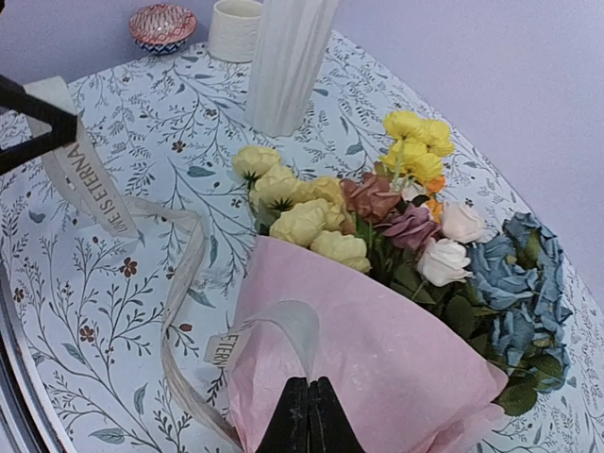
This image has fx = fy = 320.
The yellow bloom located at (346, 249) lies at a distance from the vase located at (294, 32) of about 9 inches.
